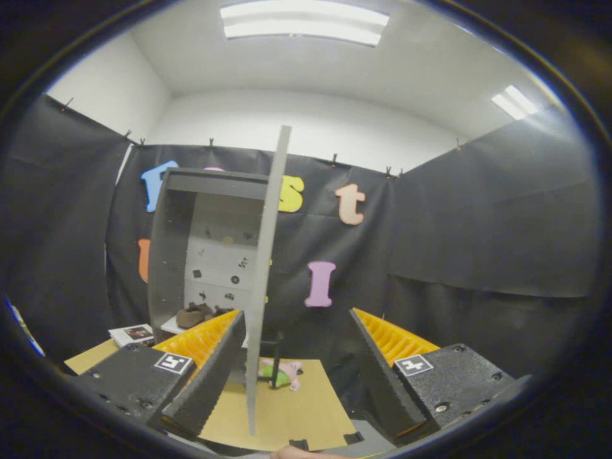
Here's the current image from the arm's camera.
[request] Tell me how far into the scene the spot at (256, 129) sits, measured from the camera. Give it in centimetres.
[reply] The depth is 125cm.
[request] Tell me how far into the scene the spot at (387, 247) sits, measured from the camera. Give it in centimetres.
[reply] The depth is 114cm.
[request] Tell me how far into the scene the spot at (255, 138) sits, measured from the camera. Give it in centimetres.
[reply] The depth is 123cm.
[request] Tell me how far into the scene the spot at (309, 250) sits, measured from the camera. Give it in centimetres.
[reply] The depth is 110cm.
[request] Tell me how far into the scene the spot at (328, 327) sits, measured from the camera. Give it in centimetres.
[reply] The depth is 107cm.
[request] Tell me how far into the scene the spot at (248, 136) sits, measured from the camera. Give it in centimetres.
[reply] The depth is 123cm.
